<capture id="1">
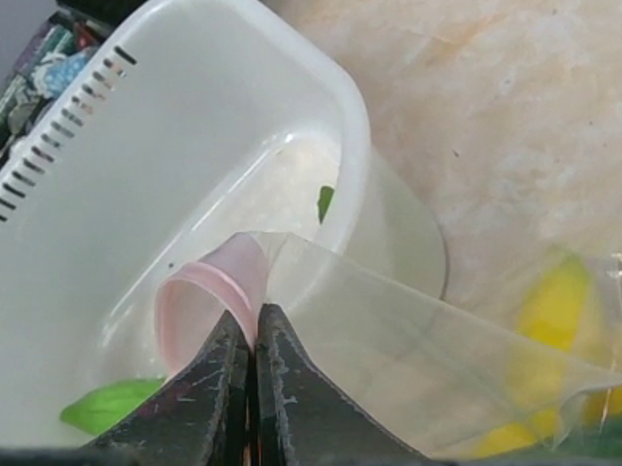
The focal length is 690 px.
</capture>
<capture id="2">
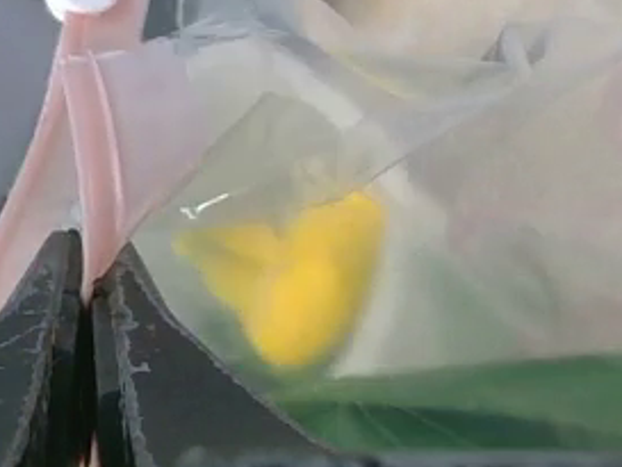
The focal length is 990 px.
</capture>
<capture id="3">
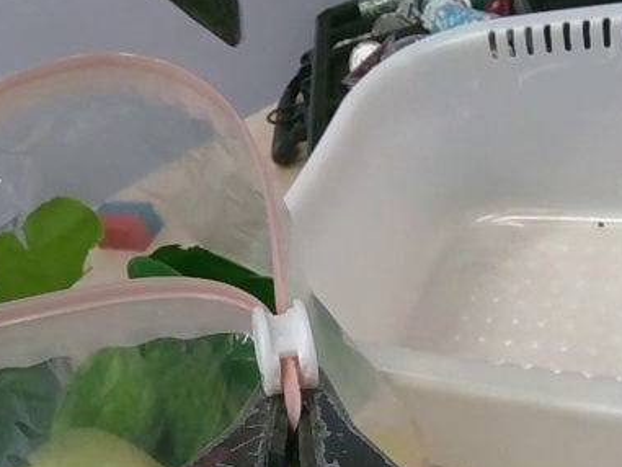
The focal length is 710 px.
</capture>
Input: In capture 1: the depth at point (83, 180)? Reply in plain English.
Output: The depth is 20.3 inches.
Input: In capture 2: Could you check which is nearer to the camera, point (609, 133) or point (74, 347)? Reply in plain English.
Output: Point (74, 347) is closest.
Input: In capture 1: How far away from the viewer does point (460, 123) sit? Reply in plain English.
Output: Roughly 18.0 inches.
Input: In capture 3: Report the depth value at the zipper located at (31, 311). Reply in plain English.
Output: 5.4 inches from the camera.
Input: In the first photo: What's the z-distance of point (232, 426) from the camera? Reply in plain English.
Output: Depth: 3.7 inches.
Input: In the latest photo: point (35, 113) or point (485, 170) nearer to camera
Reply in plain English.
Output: Should be point (35, 113).
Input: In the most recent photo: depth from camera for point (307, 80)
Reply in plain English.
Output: That's 29.1 inches.
